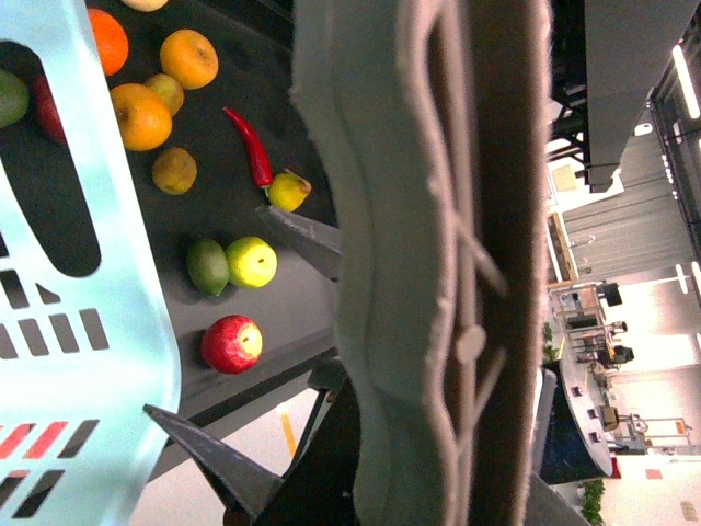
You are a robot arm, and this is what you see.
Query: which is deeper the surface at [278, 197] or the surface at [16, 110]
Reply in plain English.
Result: Checking the surface at [278, 197] against the surface at [16, 110], the farther from the camera turns out to be the surface at [278, 197].
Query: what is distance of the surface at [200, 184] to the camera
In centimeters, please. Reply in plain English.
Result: Judging by eye, the surface at [200, 184] is 66.9 cm from the camera.
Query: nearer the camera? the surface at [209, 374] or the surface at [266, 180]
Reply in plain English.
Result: Between the surface at [209, 374] and the surface at [266, 180], the lens is nearest to the surface at [209, 374].
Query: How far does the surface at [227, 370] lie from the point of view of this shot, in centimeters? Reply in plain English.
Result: The range from the camera to the surface at [227, 370] is 58.7 cm.
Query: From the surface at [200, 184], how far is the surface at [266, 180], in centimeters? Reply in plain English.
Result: Measured point to point, the surface at [200, 184] and the surface at [266, 180] are 13.6 cm apart.
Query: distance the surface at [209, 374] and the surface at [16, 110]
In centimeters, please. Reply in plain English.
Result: The distance separating the surface at [209, 374] and the surface at [16, 110] is roughly 37.6 cm.
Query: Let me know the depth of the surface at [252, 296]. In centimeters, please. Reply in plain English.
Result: Relative to the camera, the surface at [252, 296] sits at a depth of 70.9 cm.
